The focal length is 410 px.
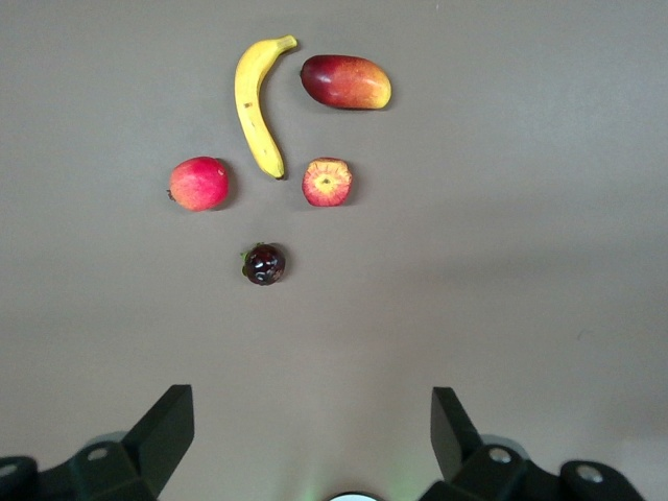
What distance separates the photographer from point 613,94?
55.4cm

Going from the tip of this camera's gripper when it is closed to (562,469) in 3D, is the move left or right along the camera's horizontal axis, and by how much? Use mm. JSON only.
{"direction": "right", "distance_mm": 67}

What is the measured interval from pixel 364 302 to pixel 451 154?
25.5 cm

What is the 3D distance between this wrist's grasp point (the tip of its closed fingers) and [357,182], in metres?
0.466

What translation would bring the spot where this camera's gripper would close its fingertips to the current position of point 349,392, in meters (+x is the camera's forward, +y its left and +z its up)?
(0.506, -0.030, -0.167)

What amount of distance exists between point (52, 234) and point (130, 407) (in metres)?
0.318

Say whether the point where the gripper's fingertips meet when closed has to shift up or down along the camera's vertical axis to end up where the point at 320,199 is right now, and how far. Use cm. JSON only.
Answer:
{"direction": "up", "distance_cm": 13.6}

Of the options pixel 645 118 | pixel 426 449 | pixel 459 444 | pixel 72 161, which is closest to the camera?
pixel 459 444

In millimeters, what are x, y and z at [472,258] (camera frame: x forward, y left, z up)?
(612, -204, -5)

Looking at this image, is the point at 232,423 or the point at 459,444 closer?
the point at 459,444

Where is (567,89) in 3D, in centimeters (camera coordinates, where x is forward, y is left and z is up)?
(55.6, -31.9, 23.0)

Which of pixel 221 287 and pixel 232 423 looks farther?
pixel 232 423

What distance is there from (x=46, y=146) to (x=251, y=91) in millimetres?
334

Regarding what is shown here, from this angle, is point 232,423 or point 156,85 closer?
point 156,85

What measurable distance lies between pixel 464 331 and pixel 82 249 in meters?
0.619

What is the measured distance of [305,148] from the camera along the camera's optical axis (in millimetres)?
590

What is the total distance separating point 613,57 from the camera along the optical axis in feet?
1.788

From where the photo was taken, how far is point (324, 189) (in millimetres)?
538

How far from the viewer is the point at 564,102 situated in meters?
0.560

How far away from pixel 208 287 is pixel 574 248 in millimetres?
565

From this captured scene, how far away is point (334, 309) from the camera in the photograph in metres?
0.640

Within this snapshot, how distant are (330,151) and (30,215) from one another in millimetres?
481

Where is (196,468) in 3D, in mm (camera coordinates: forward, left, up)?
(718, 252, -382)

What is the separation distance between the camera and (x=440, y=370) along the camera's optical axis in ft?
2.144

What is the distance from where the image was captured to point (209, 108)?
584 mm

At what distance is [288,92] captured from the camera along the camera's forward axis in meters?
0.575

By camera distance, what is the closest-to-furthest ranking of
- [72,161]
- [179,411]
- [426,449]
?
1. [179,411]
2. [72,161]
3. [426,449]
